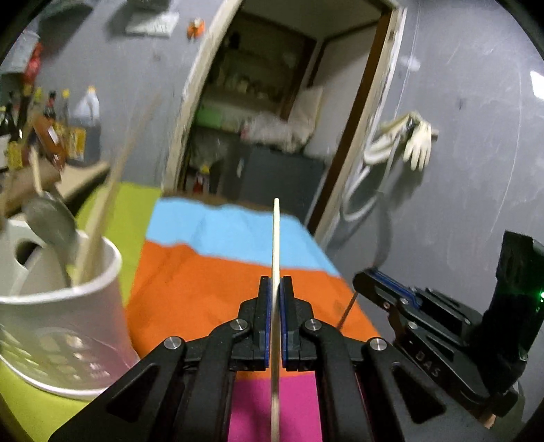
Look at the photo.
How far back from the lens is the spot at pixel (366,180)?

Approximately 88.9 cm.

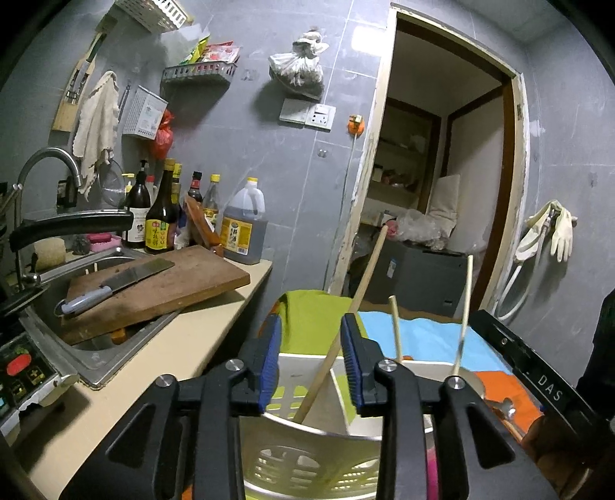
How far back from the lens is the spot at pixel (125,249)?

Approximately 52.8 cm.

